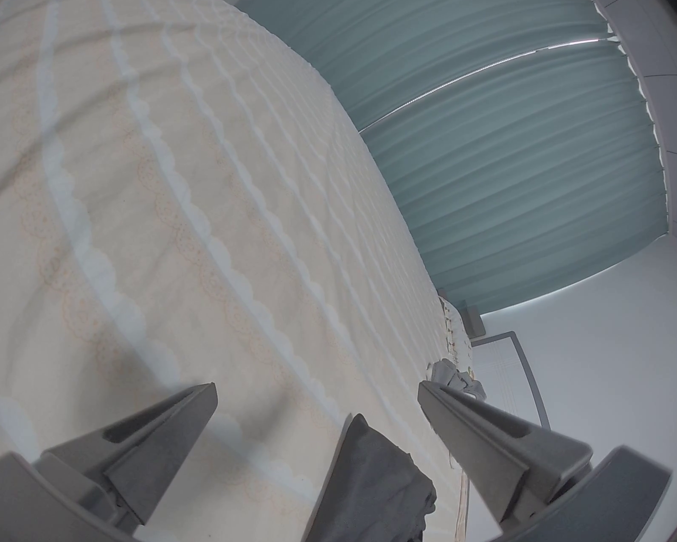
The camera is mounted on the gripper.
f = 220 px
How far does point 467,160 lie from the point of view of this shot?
1274 millimetres
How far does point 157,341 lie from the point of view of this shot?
88 millimetres
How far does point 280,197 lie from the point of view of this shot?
233 millimetres
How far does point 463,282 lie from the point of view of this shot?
1665 millimetres
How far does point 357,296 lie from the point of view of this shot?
310 millimetres
